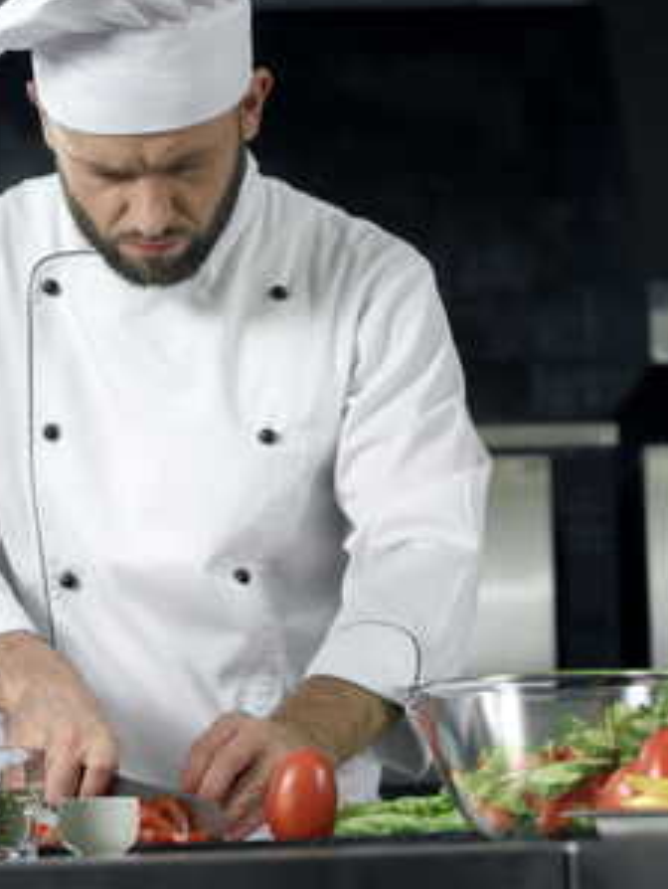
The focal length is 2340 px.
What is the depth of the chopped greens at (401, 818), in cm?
208.4
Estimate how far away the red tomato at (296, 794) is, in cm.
162.1
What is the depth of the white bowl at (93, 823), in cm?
155.1
